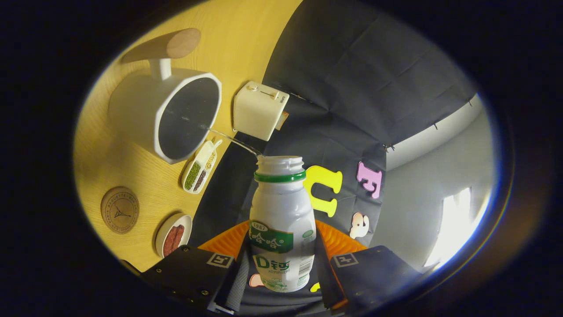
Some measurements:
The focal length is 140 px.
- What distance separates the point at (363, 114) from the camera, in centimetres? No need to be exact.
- ~105 centimetres.
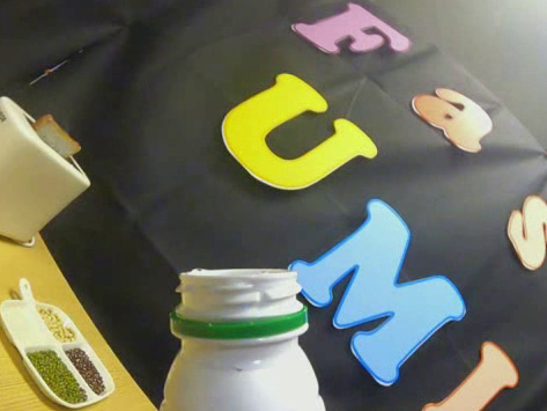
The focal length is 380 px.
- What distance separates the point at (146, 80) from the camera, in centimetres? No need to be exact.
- ~104 centimetres.
